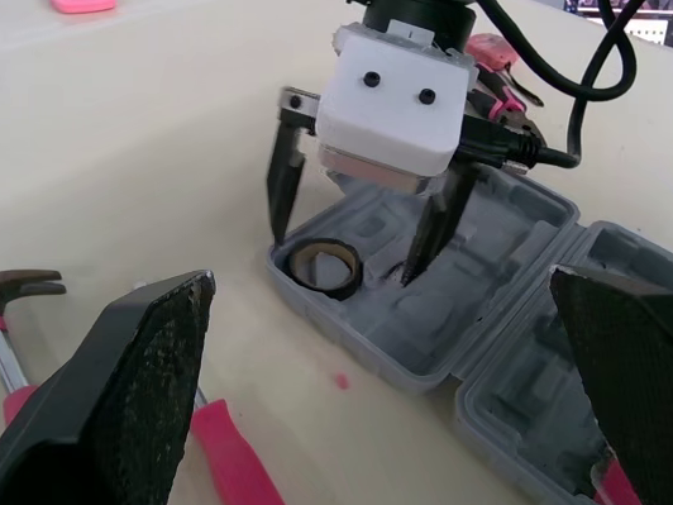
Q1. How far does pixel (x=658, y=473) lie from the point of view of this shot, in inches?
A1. 3 inches

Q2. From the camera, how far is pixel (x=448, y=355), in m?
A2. 0.25 meters

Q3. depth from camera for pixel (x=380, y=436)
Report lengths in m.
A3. 0.23 meters

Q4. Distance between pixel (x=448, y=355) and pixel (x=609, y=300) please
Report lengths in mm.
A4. 175 millimeters

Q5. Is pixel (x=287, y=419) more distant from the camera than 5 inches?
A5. yes

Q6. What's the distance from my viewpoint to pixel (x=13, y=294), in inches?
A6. 10 inches

